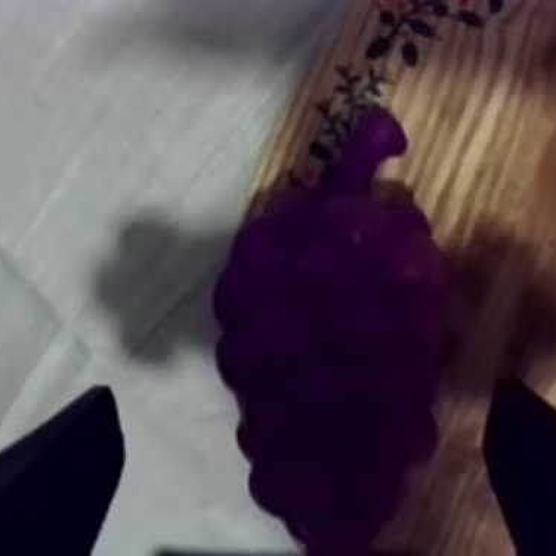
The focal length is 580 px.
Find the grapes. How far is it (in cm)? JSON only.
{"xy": [330, 318], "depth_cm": 13.2}
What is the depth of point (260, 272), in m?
0.14
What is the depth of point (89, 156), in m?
0.19
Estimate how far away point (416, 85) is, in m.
0.17
